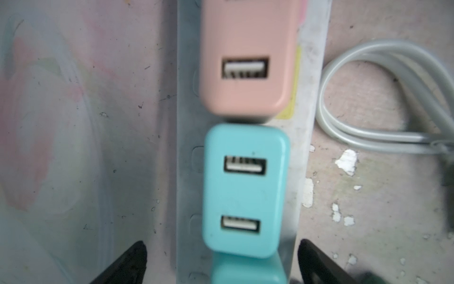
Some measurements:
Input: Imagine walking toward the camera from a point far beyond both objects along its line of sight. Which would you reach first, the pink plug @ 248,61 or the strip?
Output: the strip
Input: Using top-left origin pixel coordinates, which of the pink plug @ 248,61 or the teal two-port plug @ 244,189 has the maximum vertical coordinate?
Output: the teal two-port plug
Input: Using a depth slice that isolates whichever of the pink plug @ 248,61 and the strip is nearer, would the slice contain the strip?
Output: no
